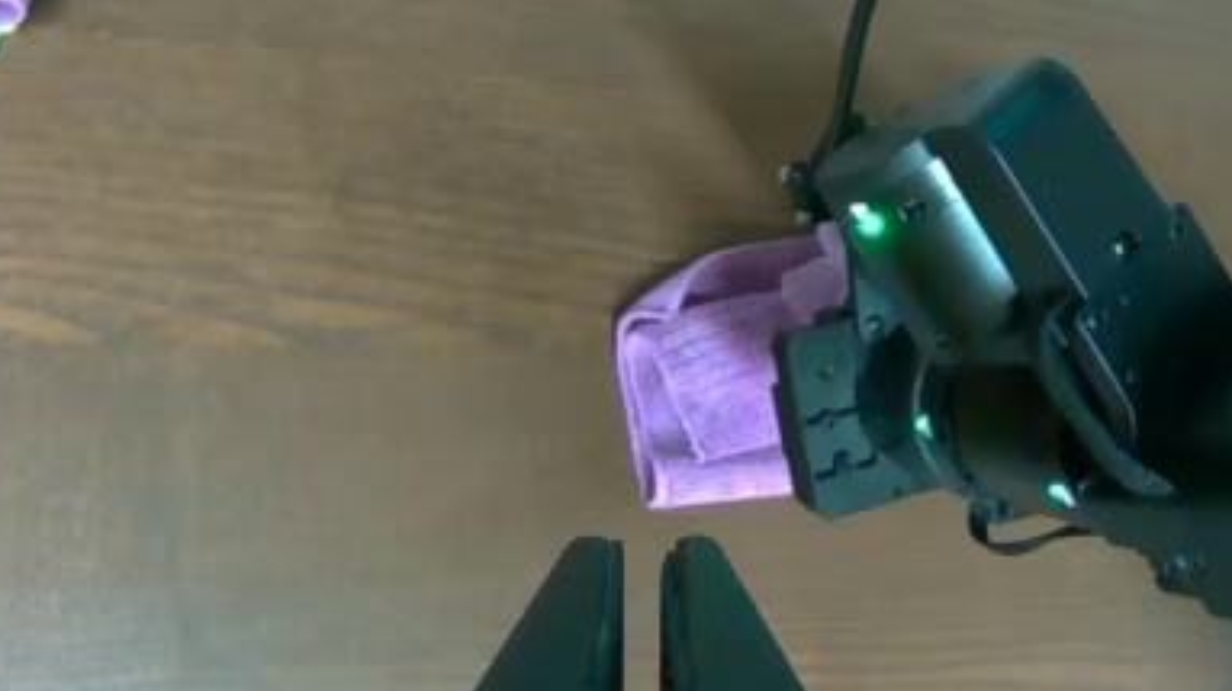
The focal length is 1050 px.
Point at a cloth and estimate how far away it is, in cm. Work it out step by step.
Position in the image: (696, 329)
Endpoints: (720, 253), (761, 497)
Size in the image = √((761 - 720)² + (497 - 253)²) = 247 px
Physical size ≈ 11.9 cm
Distance = focal length · physical size / size in the image = 1050 · 11.9 / 247 = 50.6 cm
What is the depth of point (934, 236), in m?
0.251
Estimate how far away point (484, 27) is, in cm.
53.6
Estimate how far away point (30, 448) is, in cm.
41.1
